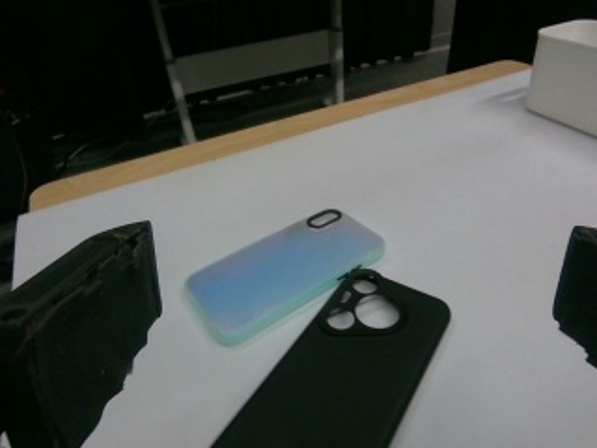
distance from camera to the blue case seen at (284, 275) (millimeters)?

299 mm

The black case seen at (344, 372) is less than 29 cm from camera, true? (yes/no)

yes

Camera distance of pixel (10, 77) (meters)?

1.646 m

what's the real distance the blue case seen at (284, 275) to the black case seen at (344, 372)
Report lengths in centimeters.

9.0 cm

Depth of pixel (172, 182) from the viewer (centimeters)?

43.5 cm

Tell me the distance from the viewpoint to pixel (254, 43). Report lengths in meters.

1.712 m

